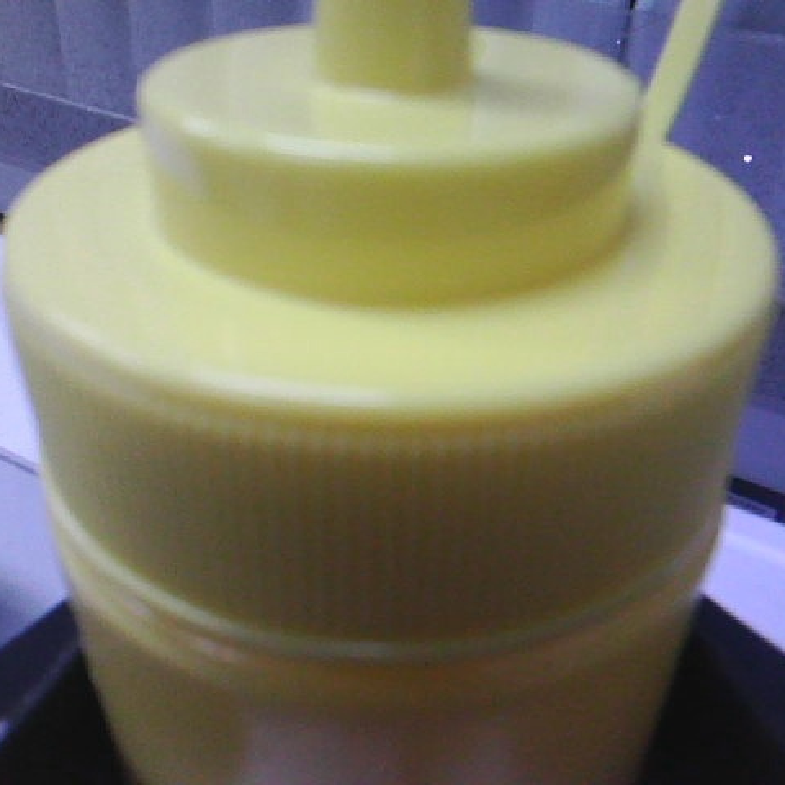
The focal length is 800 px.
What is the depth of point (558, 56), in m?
0.068
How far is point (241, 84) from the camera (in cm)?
6.1
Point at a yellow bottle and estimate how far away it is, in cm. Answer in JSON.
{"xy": [391, 339], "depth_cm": 5.2}
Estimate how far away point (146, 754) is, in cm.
6.7
